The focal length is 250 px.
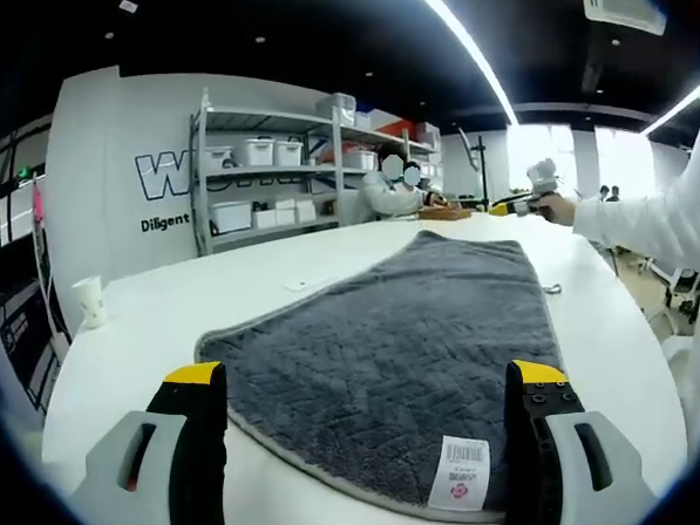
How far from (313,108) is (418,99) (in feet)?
6.75

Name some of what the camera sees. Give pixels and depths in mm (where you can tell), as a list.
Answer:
- white label (461, 474)
- grey towel (393, 328): 260 mm
- white table (157, 316): 329 mm

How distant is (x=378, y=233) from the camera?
1.01 meters

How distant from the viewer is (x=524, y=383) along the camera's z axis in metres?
0.07

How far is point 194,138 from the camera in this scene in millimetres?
1970

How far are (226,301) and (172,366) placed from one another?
19.7 centimetres

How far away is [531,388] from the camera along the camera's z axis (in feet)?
0.22

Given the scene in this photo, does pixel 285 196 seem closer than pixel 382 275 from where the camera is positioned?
No

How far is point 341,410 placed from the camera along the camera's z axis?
6.05 inches

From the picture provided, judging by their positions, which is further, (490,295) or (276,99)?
(276,99)

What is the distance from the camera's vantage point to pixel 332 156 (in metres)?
3.16

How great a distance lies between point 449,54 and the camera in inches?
88.88

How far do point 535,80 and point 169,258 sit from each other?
595.5cm

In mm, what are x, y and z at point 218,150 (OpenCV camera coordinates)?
(-1164, -967, 1803)

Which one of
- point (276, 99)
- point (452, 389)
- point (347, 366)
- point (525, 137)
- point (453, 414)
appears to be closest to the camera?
point (453, 414)

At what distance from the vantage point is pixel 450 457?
4.06 inches

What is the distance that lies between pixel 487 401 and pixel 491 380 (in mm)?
24

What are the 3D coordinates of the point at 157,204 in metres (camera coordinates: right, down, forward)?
(-1.876, -0.543, 1.831)
